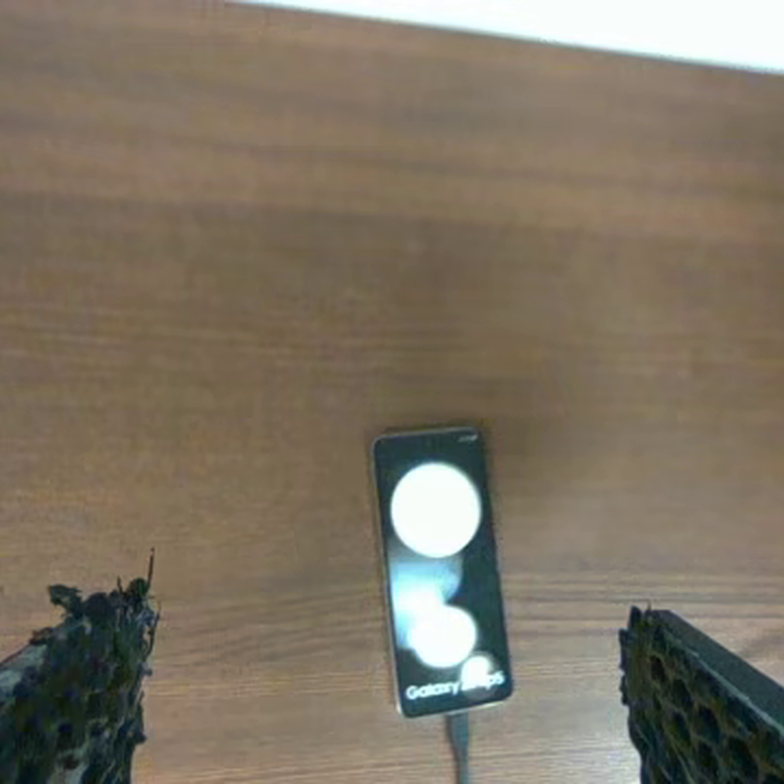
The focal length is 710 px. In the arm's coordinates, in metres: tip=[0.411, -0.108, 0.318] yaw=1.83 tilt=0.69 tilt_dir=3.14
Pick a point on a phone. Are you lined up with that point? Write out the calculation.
Phone: at (454, 676)
Going straight down, the gripper lands at: (276, 565)
Gap right in the image ≈ 0.106 m
Gap up in the image ≈ -0.063 m
Image right, in the arm's axes = (cos(yaw), sin(yaw)) = (cos(1.83), sin(1.83)) = (-0.256, 0.967)
Image up, in the arm's axes = (-sin(yaw), cos(yaw)) = (-0.967, -0.256)
Move = gap right · image right + gap up · image up = 0.106 · (-0.256, 0.967) + (-0.063) · (-0.967, -0.256) = (0.034, 0.119) m
Target = tip + move = (0.411, -0.108) + (0.034, 0.119) = (0.445, 0.011) m
Distance to move = √(0.034² + 0.119²) = 0.124 m
Lined up (within 0.02 m)? 0.124 ≥ 0.02, so no
